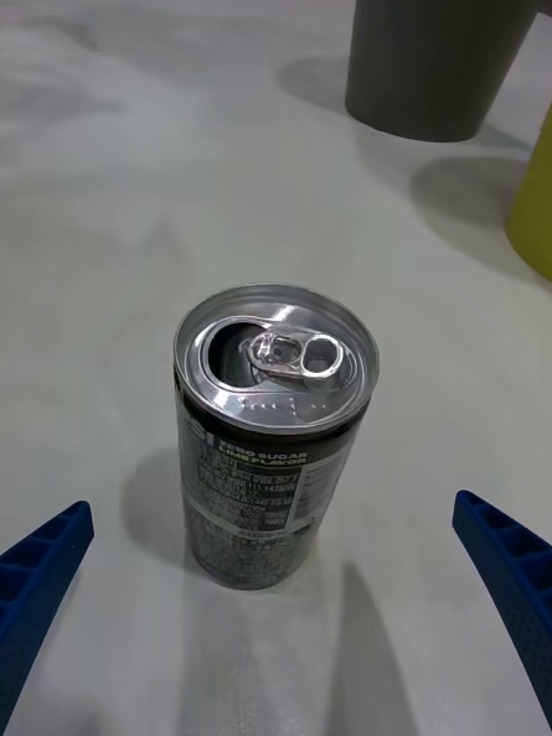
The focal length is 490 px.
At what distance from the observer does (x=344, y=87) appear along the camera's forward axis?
0.60m

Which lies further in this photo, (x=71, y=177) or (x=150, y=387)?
(x=71, y=177)

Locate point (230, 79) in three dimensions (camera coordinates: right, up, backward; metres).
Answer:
(-0.054, 0.340, -0.571)

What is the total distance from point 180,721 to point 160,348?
16.7cm

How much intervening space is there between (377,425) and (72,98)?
454 millimetres

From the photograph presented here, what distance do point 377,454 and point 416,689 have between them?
96 mm

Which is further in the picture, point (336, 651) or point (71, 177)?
point (71, 177)

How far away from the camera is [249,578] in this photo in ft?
0.56

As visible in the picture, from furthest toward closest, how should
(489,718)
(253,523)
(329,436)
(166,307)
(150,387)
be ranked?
(166,307) > (150,387) > (489,718) > (253,523) > (329,436)

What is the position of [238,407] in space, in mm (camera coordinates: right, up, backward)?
(-9, -9, -112)

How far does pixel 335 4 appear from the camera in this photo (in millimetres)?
923

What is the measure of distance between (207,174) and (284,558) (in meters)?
0.33

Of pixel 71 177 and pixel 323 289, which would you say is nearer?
pixel 323 289

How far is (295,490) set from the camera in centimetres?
12.6

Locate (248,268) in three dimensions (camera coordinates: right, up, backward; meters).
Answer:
(-0.018, 0.065, -0.321)

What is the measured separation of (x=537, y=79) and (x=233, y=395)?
850 mm

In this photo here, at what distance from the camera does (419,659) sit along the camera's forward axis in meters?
0.17

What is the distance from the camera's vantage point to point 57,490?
0.20 meters

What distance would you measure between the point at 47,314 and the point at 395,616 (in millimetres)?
226

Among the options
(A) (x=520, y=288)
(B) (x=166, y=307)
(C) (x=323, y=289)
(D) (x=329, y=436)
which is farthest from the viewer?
(A) (x=520, y=288)

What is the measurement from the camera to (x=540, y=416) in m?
0.26

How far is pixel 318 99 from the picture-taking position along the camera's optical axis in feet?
1.82

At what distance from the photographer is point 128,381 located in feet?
0.79
